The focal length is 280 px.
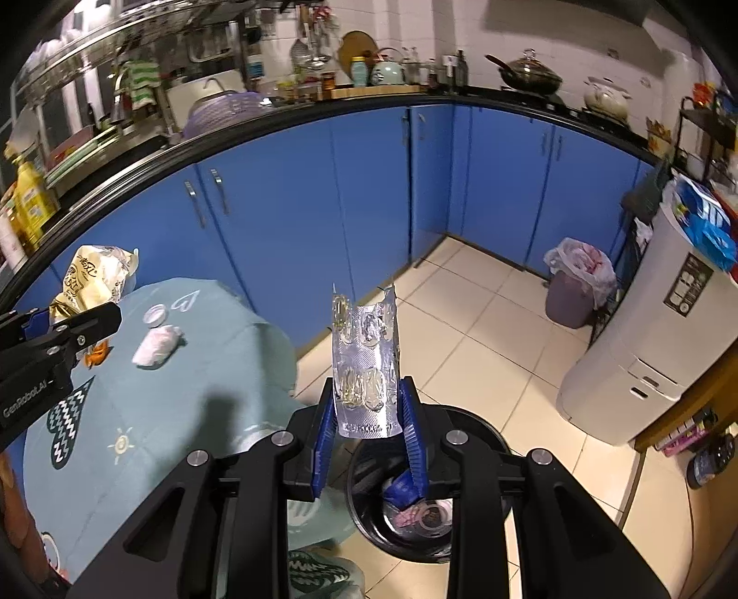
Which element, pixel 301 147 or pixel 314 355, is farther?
pixel 314 355

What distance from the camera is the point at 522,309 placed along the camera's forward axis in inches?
42.76

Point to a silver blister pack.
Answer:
(365, 360)

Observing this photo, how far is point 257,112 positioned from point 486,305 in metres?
1.09

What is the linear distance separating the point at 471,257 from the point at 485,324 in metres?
0.45

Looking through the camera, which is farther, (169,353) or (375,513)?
(375,513)

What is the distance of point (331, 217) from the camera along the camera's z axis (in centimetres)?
80.2

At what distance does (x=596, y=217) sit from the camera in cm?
82.0

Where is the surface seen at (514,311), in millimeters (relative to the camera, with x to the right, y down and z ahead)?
(612, -10, 1086)

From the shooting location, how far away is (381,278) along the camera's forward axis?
3.831 feet

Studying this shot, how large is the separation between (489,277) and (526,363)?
0.48m

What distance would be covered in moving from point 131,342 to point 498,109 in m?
1.34

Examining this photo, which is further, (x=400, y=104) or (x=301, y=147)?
(x=400, y=104)

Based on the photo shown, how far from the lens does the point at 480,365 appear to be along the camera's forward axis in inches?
36.27

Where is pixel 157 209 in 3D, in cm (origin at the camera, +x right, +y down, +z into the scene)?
(-41.8, -20.5, 41.8)

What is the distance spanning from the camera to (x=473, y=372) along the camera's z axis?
90.5cm

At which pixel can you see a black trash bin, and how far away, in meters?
(401, 530), 0.413 meters

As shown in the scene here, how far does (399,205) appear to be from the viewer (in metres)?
1.03

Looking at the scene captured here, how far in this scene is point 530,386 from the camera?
842 mm

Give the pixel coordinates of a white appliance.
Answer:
(646, 346)
